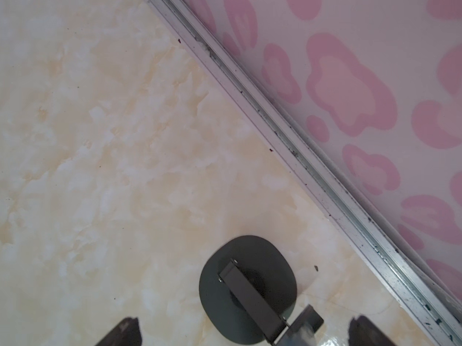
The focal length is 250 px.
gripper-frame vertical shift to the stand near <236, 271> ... 0.06 m down
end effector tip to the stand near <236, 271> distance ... 0.11 m
